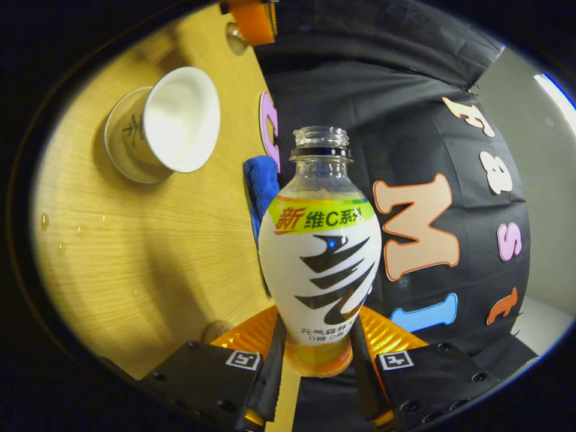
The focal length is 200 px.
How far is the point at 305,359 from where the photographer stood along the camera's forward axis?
0.098 m

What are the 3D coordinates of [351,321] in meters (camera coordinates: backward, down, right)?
(-0.087, 0.067, 0.033)

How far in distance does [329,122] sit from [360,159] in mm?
251

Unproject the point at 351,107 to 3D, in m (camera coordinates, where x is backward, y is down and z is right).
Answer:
(-0.730, -0.583, 0.273)

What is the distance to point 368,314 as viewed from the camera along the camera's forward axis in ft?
0.346

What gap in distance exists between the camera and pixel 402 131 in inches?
26.46

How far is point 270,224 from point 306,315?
2.08 inches

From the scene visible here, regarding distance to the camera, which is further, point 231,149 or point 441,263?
point 441,263

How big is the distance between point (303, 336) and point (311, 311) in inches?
1.19

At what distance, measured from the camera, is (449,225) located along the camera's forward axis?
563 millimetres

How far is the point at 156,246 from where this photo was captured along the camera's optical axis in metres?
0.144

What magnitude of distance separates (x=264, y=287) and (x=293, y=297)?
0.352 m

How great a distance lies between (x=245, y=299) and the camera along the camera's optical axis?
298 mm

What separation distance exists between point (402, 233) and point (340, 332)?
644mm

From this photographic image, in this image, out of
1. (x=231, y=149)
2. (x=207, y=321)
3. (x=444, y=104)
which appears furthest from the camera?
(x=444, y=104)

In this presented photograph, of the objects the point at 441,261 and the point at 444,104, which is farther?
the point at 444,104

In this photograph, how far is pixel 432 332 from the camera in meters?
0.464

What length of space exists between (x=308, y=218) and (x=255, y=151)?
1.637 feet

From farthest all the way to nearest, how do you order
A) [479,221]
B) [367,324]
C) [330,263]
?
[479,221], [367,324], [330,263]

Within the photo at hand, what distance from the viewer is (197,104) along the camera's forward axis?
12.7 cm

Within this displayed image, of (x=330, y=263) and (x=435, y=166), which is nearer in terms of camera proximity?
(x=330, y=263)

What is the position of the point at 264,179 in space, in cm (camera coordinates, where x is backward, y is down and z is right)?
(-39.7, -8.8, -5.0)

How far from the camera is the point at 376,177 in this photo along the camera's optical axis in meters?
0.652
